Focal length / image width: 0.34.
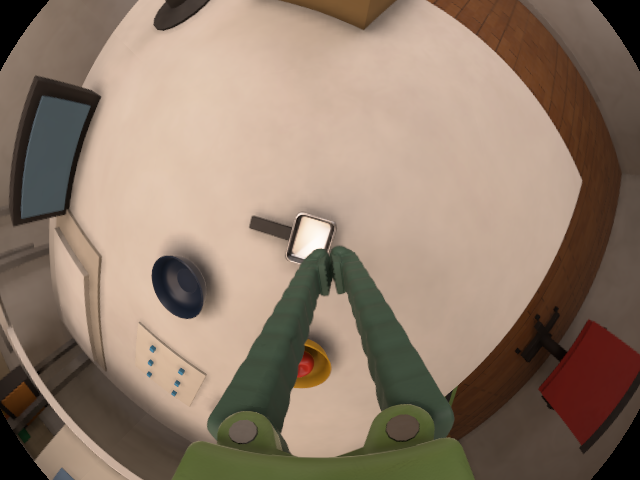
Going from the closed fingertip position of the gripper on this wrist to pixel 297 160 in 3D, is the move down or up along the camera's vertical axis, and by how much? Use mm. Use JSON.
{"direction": "up", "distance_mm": 145}

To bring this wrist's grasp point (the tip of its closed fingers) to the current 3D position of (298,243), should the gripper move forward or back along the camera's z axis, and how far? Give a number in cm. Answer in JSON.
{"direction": "forward", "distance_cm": 9.6}

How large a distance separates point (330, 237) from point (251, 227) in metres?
0.119

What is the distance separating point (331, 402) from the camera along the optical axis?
40.9 centimetres

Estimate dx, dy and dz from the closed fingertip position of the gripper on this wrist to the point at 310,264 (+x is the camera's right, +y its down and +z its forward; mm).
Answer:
(-21, -6, -27)

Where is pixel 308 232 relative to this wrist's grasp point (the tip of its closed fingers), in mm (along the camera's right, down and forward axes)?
(-29, -40, 91)

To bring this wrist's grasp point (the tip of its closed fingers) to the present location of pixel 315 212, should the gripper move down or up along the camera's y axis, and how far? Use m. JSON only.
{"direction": "up", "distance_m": 0.069}

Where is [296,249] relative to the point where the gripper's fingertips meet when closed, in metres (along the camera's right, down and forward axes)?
(-0.048, -0.014, 0.098)

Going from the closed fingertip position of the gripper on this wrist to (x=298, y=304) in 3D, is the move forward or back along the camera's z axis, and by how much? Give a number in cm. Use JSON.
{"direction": "back", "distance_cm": 10.0}

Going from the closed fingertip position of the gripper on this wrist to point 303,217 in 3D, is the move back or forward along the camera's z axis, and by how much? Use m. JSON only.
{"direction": "forward", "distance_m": 0.087}

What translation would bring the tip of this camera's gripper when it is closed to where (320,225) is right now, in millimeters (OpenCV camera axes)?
(-11, -50, 88)

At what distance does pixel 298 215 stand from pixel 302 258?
0.070 metres

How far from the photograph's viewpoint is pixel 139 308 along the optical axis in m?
0.383

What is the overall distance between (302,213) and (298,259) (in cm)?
7.3

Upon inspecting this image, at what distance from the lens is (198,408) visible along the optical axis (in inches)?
18.04

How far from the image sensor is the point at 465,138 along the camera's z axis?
280 millimetres

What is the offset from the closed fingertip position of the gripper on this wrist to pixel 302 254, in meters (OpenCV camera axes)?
(-0.039, -0.007, 0.099)

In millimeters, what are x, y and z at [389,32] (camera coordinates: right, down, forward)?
(121, -362, 244)

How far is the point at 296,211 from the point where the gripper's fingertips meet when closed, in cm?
12.3

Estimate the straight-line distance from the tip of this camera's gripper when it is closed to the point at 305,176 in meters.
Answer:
0.147
